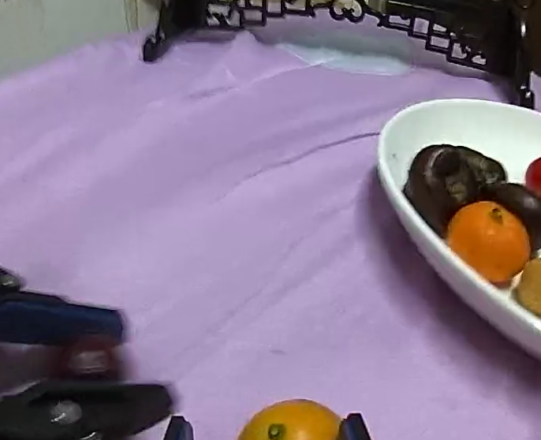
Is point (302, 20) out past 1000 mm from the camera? no
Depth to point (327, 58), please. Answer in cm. 49.3 cm
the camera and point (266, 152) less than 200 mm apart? no
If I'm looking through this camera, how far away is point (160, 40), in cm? 47.4 cm
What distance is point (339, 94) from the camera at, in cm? 40.4 cm
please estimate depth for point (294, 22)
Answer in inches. 19.8 in
